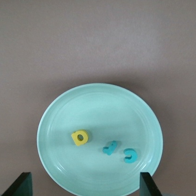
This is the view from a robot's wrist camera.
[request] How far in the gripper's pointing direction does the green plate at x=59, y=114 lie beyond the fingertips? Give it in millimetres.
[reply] 132 millimetres
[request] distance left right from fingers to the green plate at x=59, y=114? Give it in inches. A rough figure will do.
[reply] left 2 inches
